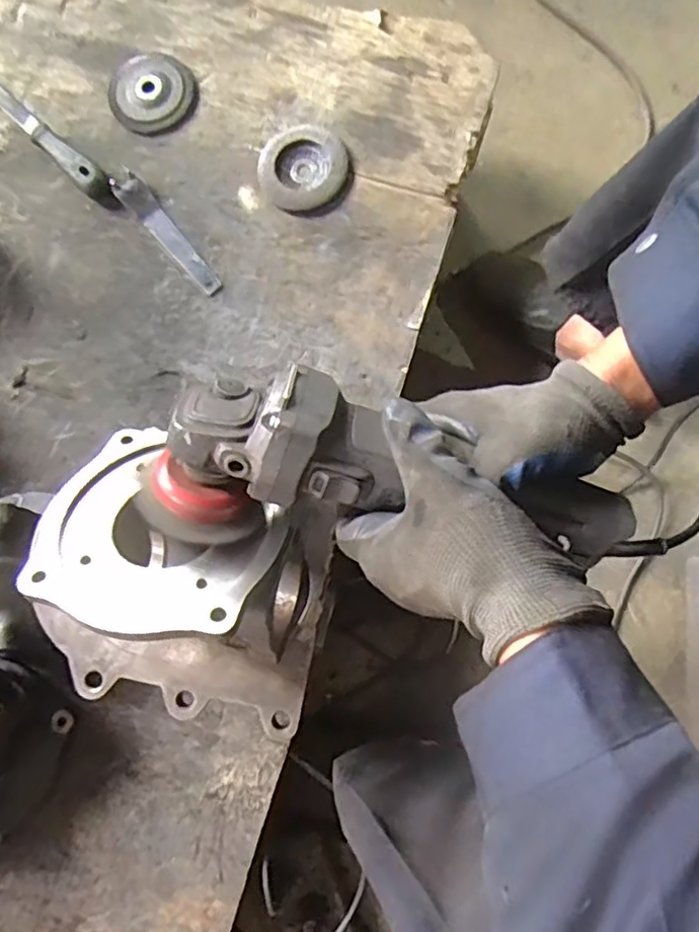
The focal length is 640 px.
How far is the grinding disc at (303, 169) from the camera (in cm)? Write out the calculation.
Edges: (256, 170), (351, 170)
Actual size ≈ 10.2 cm
Size in pixels = 351 - 256 = 95 px
Depth = focal length · actual size / size in pixels = 640 · 10.2 / 95 = 68.7 cm
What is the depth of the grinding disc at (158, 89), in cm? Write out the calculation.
Edges: (108, 94), (198, 94)
Actual size ≈ 10.1 cm
Size in pixels = 198 - 108 = 90 px
Depth = focal length · actual size / size in pixels = 640 · 10.1 / 90 = 71.8 cm
